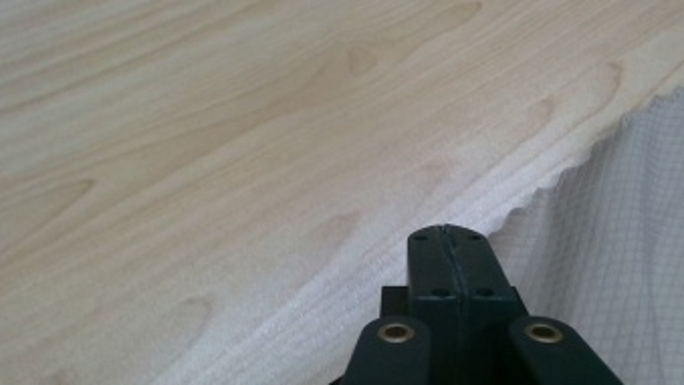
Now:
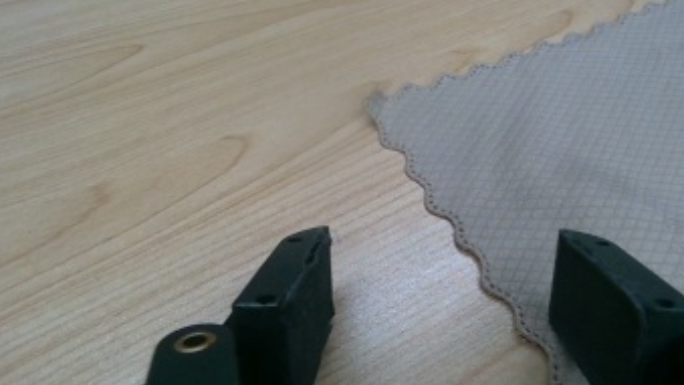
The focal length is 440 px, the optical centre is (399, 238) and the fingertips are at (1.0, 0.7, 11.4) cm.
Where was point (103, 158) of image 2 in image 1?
[61, 337]
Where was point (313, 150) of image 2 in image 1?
[280, 312]
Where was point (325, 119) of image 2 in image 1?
[291, 271]
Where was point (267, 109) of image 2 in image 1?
[228, 261]
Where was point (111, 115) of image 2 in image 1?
[66, 279]
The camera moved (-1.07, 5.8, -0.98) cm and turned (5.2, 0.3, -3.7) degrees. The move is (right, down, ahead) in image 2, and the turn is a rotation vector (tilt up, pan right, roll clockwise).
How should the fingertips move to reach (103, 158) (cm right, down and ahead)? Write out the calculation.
Same point in image 1: (61, 337)
Lens distortion: small
Without the rotation = (61, 337) rotated by (-5.2, -0.3, 3.7) degrees = (42, 357)
Disparity in y = 357 - 158 = 199 px
Pixels from centre = 357 - 238 = 119 px
Depth = (focal length * move down - pixels from centre * move ahead) / disparity = (440 * 5.8 - 119 * (-0.98)) / 199 = (2552 - (-116.62)) / 199 = 2668.62 / 199 = 13.4 cm
Right of the camera = (x - centre x) * depth / focal length = (103 - 399) * 13.4 / 440 = -9.0 cm
Down from the camera = (y - centre y) * depth / focal length = (158 - 238) * 13.4 / 440 = -2.4 cm
Offset = (right, down, depth) - fingertips = (-9.0, -2.4, 13.4) - (1.0, 0.7, 11.4) = (-10.0, -3.1, 2.0) cm
Between the fingers? no
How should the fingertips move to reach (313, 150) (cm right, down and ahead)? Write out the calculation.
Same point in image 1: (280, 312)
Lens distortion: small
Without the rotation = (280, 312) rotated by (-5.2, -0.3, 3.7) degrees = (269, 346)
Disparity in y = 346 - 150 = 196 px
Pixels from centre = 346 - 238 = 108 px
Depth = (focal length * move down - pixels from centre * move ahead) / disparity = (440 * 5.8 - 108 * (-0.98)) / 196 = (2552 - (-105.84)) / 196 = 2657.84 / 196 = 13.6 cm
Right of the camera = (x - centre x) * depth / focal length = (313 - 399) * 13.6 / 440 = -2.7 cm
Down from the camera = (y - centre y) * depth / focal length = (150 - 238) * 13.6 / 440 = -2.7 cm
Offset = (right, down, depth) - fingertips = (-2.7, -2.7, 13.6) - (1.0, 0.7, 11.4) = (-3.7, -3.4, 2.2) cm
Between the fingers? no
